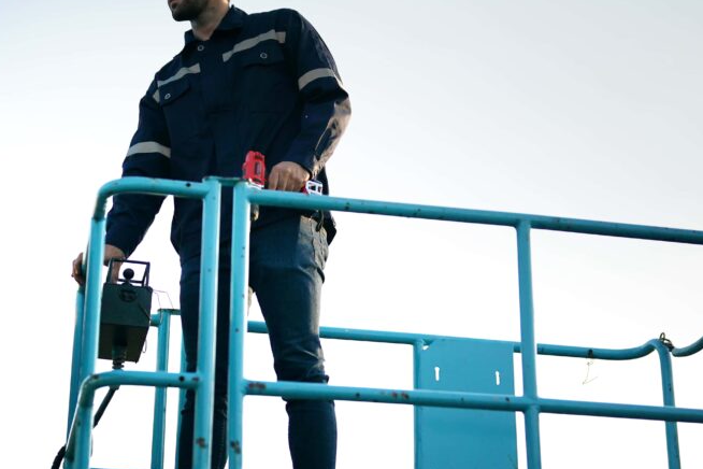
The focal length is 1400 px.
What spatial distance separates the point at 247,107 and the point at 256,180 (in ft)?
2.19

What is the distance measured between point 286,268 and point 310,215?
250mm

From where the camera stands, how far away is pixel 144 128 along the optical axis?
5.66m

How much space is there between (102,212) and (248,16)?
1358mm

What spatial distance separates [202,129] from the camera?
5398 mm

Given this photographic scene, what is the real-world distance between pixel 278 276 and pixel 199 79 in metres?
1.01

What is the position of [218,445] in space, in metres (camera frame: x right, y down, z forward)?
(-0.45, 0.72, 4.78)

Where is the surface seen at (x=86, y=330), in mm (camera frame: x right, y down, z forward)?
(-836, 303, 4449)

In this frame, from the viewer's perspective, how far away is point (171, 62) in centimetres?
566

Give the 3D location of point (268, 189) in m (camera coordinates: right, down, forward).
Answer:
(-0.27, -0.15, 4.61)

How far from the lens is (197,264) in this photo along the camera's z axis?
5.09 meters

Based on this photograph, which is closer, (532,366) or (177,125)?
(532,366)

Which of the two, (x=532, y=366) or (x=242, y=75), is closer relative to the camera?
(x=532, y=366)

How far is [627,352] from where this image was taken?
20.7ft

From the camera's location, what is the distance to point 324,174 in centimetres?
537

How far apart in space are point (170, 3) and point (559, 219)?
6.07 feet

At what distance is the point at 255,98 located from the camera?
17.5 feet

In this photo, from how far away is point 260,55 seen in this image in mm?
5393

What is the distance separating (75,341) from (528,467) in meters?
1.70

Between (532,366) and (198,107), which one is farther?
(198,107)

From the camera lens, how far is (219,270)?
5023 millimetres
